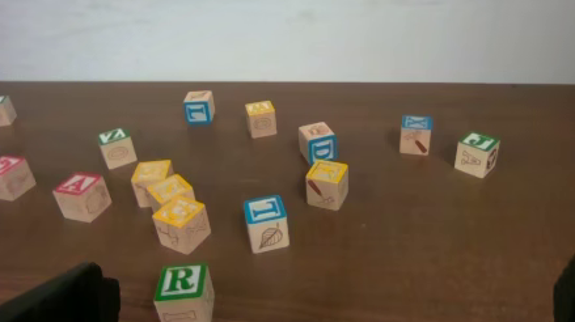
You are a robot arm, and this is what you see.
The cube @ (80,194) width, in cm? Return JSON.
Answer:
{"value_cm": 4.4}
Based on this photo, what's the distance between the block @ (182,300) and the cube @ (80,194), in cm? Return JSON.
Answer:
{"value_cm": 16.5}
